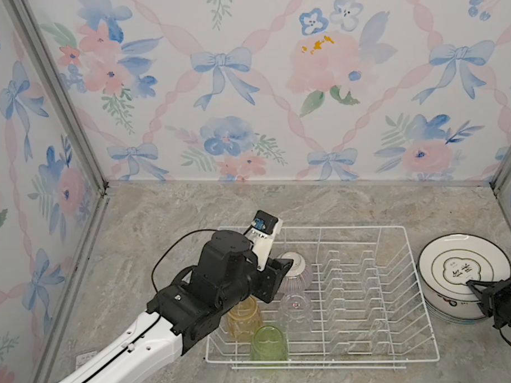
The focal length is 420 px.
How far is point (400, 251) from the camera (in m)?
0.974
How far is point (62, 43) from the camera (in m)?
0.935
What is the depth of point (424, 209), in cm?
117.7
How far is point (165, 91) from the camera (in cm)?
104.1
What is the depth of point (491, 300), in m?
0.848
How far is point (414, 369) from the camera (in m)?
0.887
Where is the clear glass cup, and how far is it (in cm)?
(295, 309), 85.4 cm
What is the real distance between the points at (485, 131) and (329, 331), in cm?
69.8
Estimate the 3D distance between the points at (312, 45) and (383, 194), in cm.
46.9
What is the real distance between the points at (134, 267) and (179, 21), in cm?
58.6
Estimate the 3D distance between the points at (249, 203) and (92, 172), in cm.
46.1
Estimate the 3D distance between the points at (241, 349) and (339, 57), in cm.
70.2
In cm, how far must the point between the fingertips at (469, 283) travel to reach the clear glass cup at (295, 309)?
41.4
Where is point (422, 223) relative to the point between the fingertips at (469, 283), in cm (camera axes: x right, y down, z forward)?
-3.8, -13.7, 19.4
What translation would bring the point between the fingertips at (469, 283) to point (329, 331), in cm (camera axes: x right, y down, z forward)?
-32.4, 10.3, -3.0
